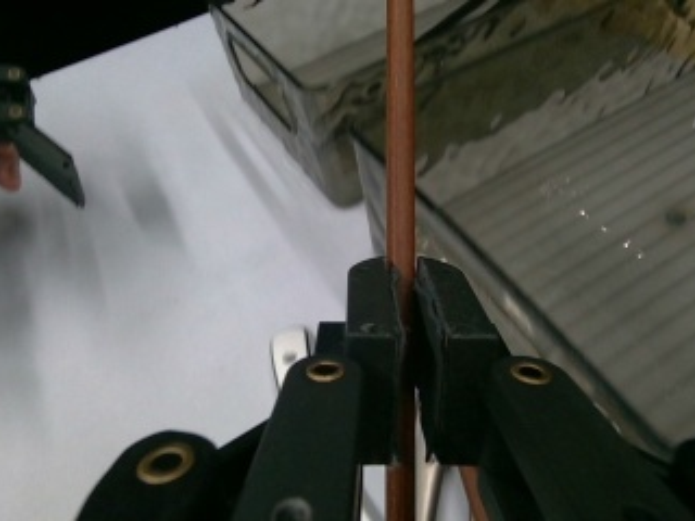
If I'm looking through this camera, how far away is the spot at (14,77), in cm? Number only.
23.0
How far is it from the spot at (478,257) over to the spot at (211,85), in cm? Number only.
30.2
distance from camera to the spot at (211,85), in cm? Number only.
36.6
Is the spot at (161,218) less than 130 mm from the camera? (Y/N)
N
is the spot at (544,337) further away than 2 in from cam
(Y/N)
Y
